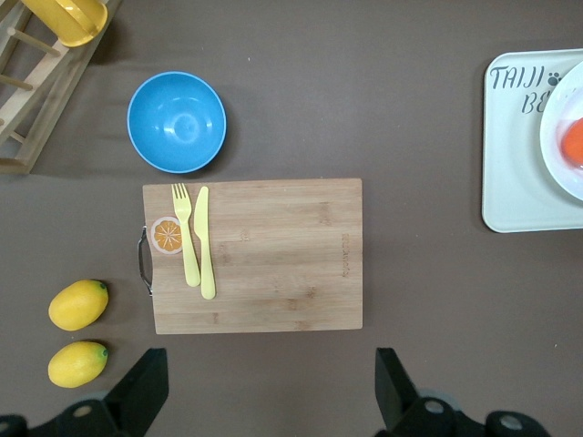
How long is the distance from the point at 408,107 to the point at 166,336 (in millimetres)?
525

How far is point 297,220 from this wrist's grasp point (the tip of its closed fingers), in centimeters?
37.8

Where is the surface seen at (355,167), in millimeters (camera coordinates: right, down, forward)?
(94, -84, 540)

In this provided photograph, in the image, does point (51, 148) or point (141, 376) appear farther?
point (51, 148)

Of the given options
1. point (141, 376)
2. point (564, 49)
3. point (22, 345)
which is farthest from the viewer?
point (22, 345)

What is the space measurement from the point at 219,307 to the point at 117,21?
452 mm

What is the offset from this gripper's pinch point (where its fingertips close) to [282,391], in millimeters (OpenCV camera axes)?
(-9, 219, 422)

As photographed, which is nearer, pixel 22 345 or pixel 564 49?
pixel 564 49

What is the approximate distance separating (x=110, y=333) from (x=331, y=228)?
398 millimetres

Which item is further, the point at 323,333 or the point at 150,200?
the point at 323,333

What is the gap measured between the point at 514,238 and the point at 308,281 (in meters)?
0.334

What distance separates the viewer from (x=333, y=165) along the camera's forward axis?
0.540 metres

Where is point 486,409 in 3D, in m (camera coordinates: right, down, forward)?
(0.326, 0.317, 0.593)

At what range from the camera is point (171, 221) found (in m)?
0.533

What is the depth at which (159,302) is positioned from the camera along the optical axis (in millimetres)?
553

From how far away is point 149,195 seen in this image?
20.92 inches

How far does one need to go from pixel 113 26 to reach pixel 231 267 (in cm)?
39.5

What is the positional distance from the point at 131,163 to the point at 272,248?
0.252m

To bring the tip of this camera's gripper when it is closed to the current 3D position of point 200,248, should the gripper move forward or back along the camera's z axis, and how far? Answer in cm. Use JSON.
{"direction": "forward", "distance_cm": 37.6}

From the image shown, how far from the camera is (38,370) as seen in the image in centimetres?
58.1

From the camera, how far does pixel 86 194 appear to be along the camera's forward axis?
1.784 ft

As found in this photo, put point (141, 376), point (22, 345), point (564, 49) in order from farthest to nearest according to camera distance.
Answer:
point (22, 345)
point (564, 49)
point (141, 376)

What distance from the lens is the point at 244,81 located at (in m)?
0.523

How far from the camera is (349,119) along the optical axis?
531 mm

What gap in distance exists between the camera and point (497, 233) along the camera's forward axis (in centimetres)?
55.4

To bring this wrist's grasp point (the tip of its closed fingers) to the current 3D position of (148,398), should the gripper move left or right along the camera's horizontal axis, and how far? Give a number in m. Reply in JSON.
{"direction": "left", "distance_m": 0.044}

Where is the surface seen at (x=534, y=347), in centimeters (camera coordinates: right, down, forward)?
(39.7, 20.7, 57.9)
